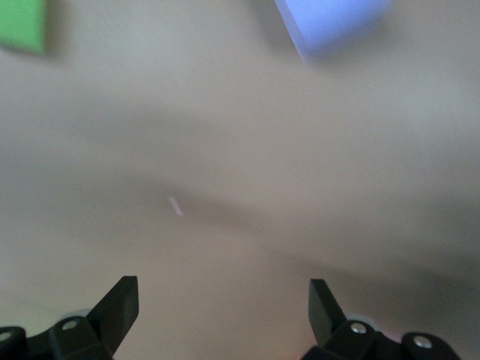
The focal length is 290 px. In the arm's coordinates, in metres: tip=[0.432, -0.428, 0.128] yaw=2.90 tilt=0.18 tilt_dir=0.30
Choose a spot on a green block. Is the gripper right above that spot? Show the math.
Green block: at (22, 16)
Where the gripper would land: (253, 220)
Error right in the picture ≈ -0.223 m
Error up in the picture ≈ 0.206 m
Picture right, in the arm's axes = (cos(yaw), sin(yaw)) = (cos(2.90), sin(2.90)) = (-0.971, 0.239)
Picture up, in the arm's axes = (-sin(yaw), cos(yaw)) = (-0.239, -0.971)
Move = error right * picture right + error up * picture up = -0.223 * (-0.971, 0.239) + 0.206 * (-0.239, -0.971) = (0.167, -0.253) m
Goal = tip + move = (0.432, -0.428) + (0.167, -0.253) = (0.599, -0.681) m
Distance to move = sqrt(0.167^2 + (-0.253)^2) = 0.303 m
Lined up (within 0.02 m)? 0.303 >= 0.02, so no
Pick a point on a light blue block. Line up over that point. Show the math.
Light blue block: at (320, 25)
Where the gripper would land: (253, 220)
Error right in the picture ≈ 0.057 m
Error up in the picture ≈ 0.158 m
Picture right, in the arm's axes = (cos(yaw), sin(yaw)) = (cos(2.90), sin(2.90)) = (-0.971, 0.239)
Picture up, in the arm's axes = (-sin(yaw), cos(yaw)) = (-0.239, -0.971)
Move = error right * picture right + error up * picture up = 0.057 * (-0.971, 0.239) + 0.158 * (-0.239, -0.971) = (-0.093, -0.140) m
Goal = tip + move = (0.432, -0.428) + (-0.093, -0.140) = (0.339, -0.568) m
Distance to move = sqrt((-0.093)^2 + (-0.140)^2) = 0.168 m
Lined up before moving (within 0.02 m)? 0.168 >= 0.02, so no
